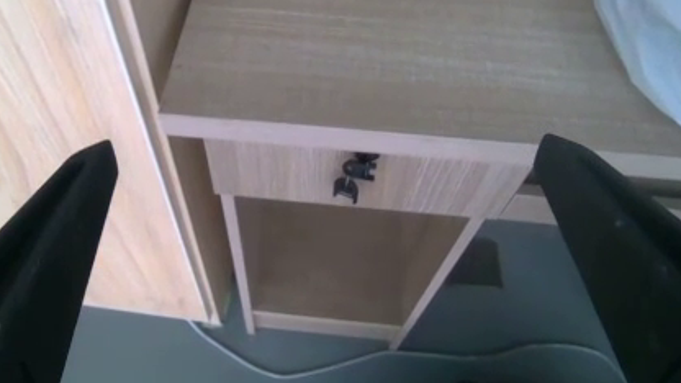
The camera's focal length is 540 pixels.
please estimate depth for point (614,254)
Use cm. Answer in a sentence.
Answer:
Point (614,254) lies at roughly 10.8 cm from the camera.
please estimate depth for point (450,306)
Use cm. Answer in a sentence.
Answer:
Point (450,306) lies at roughly 115.3 cm from the camera.
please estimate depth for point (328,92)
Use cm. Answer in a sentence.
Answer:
Point (328,92) lies at roughly 45.7 cm from the camera.
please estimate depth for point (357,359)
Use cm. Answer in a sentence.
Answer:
Point (357,359) lies at roughly 107.7 cm from the camera.
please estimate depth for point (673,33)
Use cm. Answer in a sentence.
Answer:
Point (673,33) lies at roughly 43.5 cm from the camera.
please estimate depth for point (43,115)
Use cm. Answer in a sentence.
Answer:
Point (43,115) lies at roughly 48.7 cm from the camera.
